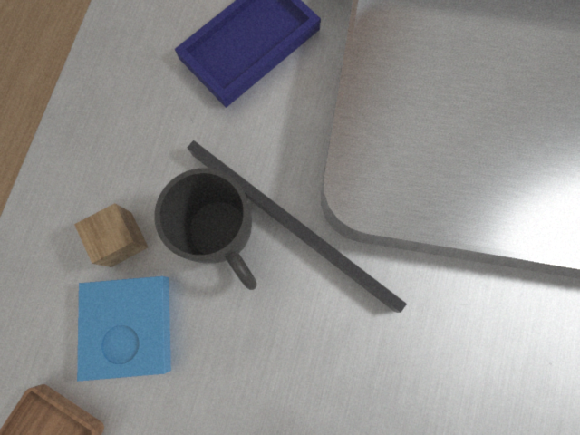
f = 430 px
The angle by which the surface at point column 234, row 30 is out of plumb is 90°.
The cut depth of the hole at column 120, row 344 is 0.4 centimeters.
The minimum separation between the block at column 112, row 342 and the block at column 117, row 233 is 1.5 centimeters.
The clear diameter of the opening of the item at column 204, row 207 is 7.1 centimeters.
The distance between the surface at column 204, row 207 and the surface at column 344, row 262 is 15.4 centimeters.
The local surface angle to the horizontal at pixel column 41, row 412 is 0°.
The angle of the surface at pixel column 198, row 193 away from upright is 6°.
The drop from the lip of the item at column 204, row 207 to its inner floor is 7.7 centimeters.
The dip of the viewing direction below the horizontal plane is 78°.
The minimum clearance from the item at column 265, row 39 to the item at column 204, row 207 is 9.8 centimeters.
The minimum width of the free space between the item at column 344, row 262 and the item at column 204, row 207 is 0.8 centimeters.
